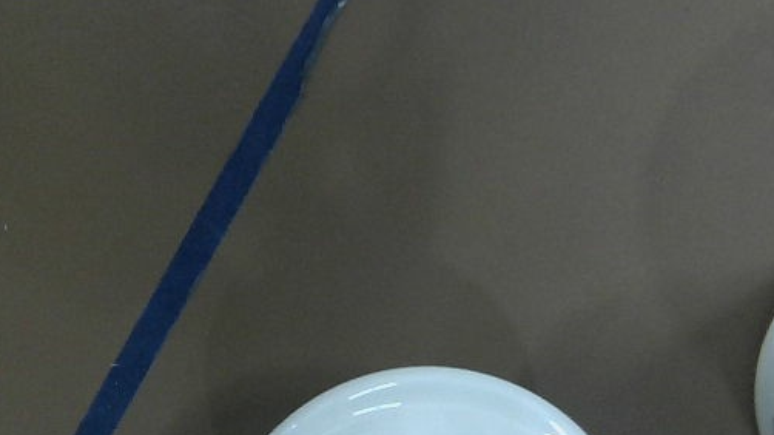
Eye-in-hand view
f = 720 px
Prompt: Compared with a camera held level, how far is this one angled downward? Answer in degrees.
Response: 88°

